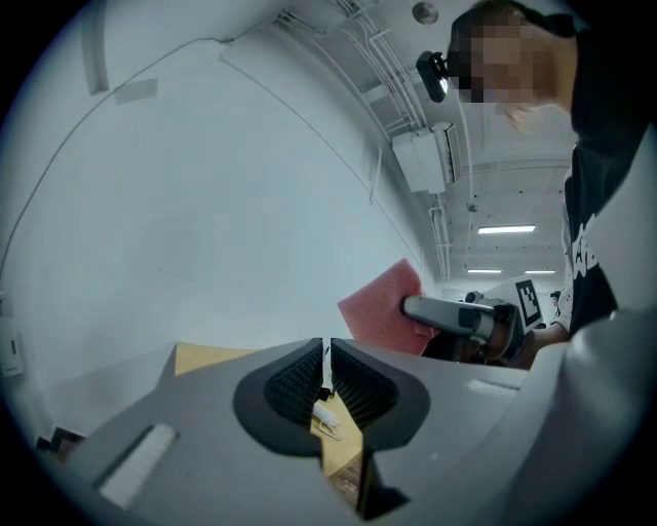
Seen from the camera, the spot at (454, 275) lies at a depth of 4.60 metres.
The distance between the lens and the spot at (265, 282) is 0.70 metres.
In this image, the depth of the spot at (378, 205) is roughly 1.59 metres.
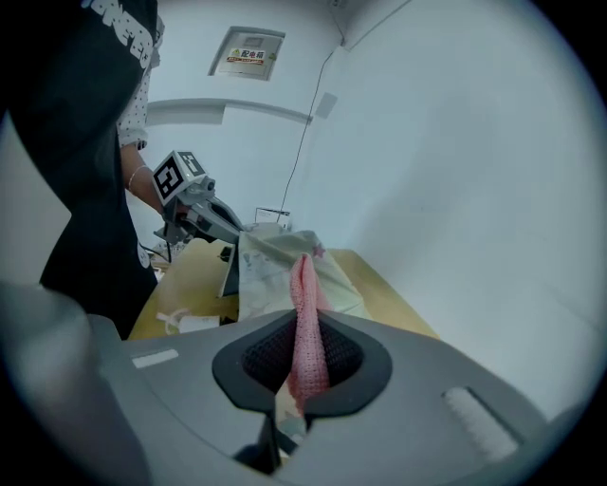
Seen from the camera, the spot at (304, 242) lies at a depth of 0.22 metres.
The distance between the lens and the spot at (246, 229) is 0.27 metres.
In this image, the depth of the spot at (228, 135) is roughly 0.85 metres.
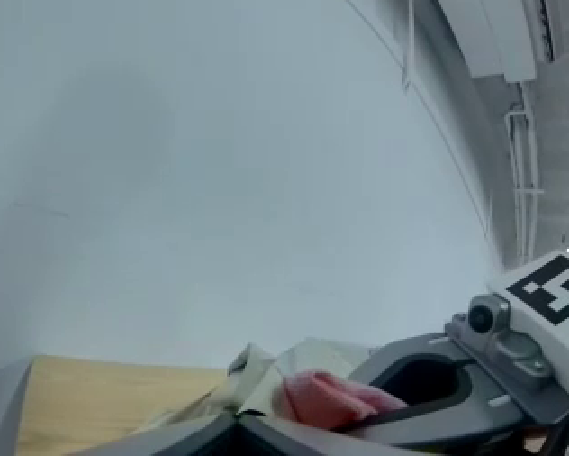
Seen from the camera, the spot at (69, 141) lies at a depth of 0.38 metres.
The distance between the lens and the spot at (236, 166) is 0.62 metres.
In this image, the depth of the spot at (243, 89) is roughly 0.65 metres.
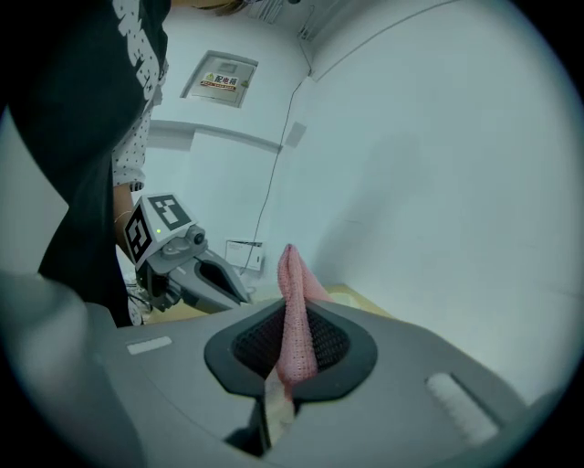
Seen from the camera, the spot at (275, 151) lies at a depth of 1.01 metres.
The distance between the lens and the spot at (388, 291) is 0.36 metres.
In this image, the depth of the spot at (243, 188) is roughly 0.98 metres.
